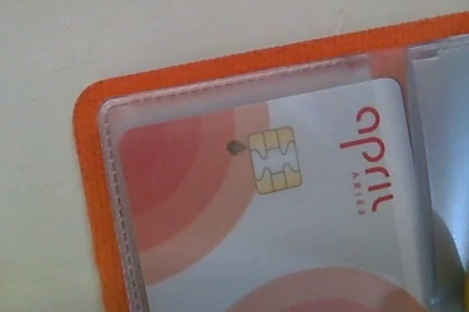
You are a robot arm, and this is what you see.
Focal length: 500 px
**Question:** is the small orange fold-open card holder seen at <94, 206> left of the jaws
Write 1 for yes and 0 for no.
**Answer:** 1

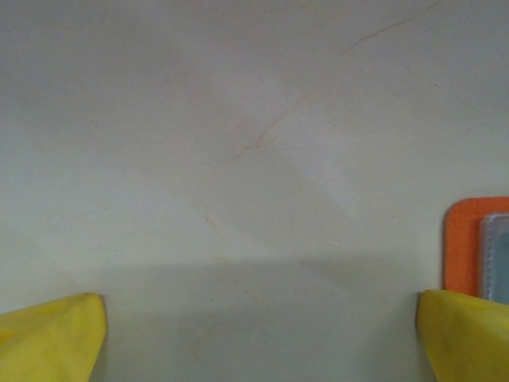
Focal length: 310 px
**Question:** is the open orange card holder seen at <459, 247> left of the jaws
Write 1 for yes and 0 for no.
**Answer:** 0

